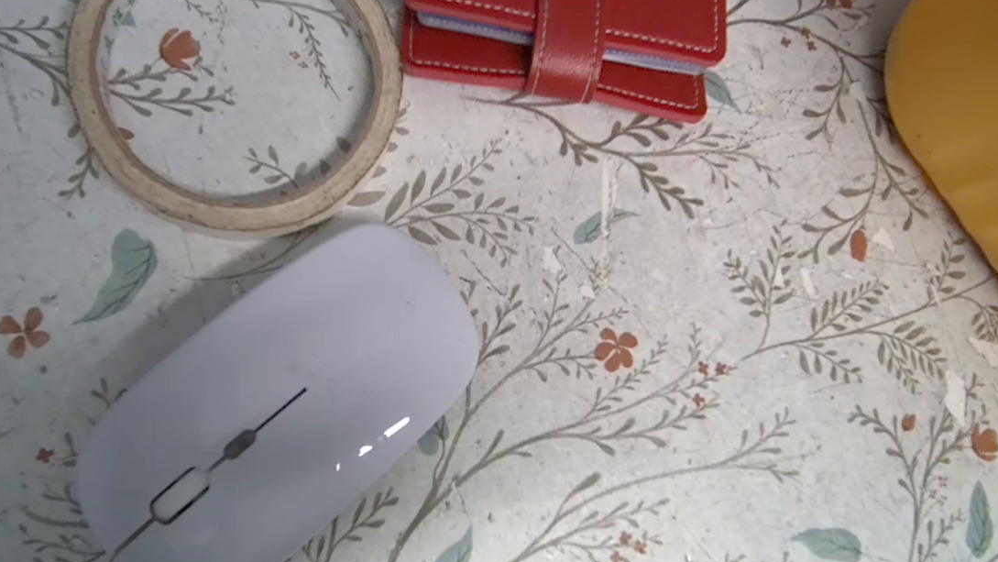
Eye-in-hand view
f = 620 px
(1) Is the white mouse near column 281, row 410 under 5 in wide?
Options: No | Yes
Solution: Yes
(2) Keeping the camera still, which direction would the white mouse have to move to be centred left-to-right in the image? Answer left or right.
Options: right | left
Solution: right
